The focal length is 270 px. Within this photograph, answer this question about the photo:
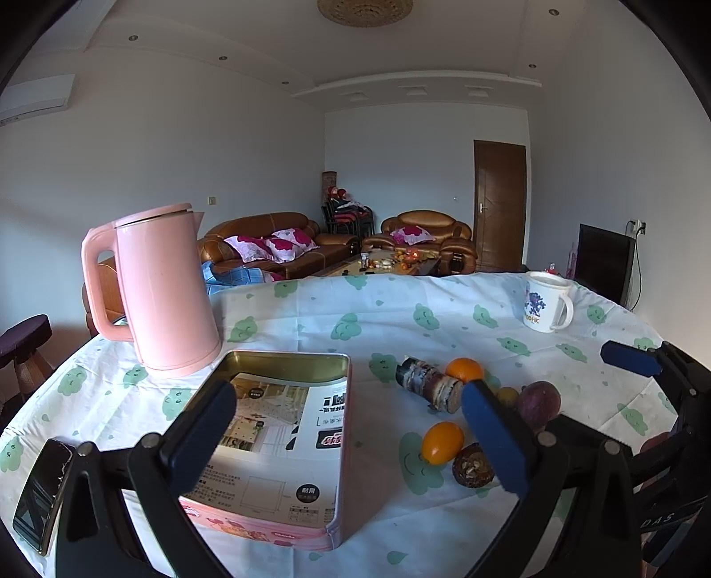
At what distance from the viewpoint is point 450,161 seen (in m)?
3.645

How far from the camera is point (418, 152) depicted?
12.396 feet

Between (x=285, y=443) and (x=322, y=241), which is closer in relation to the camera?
(x=285, y=443)

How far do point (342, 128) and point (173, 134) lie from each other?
3091mm

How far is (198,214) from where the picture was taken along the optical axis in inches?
13.09

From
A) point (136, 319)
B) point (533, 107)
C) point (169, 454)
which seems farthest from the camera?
point (533, 107)

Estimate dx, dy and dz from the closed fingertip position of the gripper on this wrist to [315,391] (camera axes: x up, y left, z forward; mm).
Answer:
(-66, 37, 169)

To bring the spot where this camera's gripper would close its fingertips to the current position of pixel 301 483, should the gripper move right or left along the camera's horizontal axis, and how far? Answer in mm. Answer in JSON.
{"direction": "left", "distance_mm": 37}

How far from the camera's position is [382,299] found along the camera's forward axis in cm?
49.1

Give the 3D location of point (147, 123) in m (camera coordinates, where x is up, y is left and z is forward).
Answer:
(1.665, 1.849, 1.554)

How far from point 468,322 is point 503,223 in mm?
4136

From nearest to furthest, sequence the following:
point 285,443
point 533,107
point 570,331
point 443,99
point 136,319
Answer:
1. point 285,443
2. point 136,319
3. point 570,331
4. point 533,107
5. point 443,99

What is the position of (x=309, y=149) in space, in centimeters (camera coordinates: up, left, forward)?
(256.1, 63.0, 394.7)

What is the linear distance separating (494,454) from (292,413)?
0.758 feet

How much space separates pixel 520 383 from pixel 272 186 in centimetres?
373.3

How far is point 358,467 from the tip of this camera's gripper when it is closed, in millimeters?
129

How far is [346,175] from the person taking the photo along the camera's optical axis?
14.304 feet

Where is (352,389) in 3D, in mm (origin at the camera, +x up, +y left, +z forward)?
(-100, -5, 310)

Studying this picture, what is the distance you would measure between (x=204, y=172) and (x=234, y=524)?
3.072 m

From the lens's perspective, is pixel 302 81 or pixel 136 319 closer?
pixel 136 319

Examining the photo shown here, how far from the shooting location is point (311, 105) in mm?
3677

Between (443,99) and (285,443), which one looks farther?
(443,99)

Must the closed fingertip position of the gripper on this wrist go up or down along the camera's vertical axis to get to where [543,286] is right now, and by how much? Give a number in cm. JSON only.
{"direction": "up", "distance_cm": 6.6}

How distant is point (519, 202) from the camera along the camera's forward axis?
136.12 inches

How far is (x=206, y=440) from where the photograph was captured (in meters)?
0.075

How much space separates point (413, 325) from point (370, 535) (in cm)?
35.5

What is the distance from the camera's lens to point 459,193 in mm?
3770
